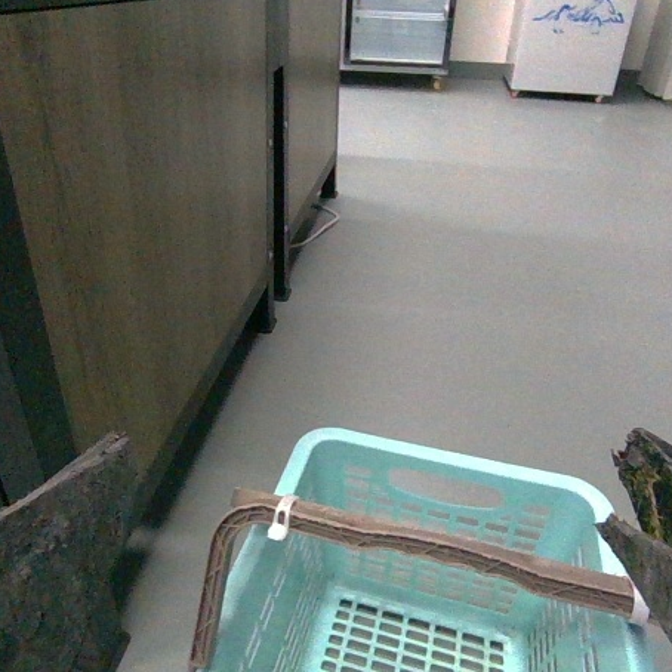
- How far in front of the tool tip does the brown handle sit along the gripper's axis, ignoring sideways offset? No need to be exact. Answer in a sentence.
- In the pointing direction, the distance still to close between the jaws and the brown handle is 13 centimeters.
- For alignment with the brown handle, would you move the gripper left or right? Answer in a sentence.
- The side of the gripper that the brown handle is on is the right.
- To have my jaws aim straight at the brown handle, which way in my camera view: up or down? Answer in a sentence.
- For the jaws to point directly at the brown handle, the camera frame direction is down.
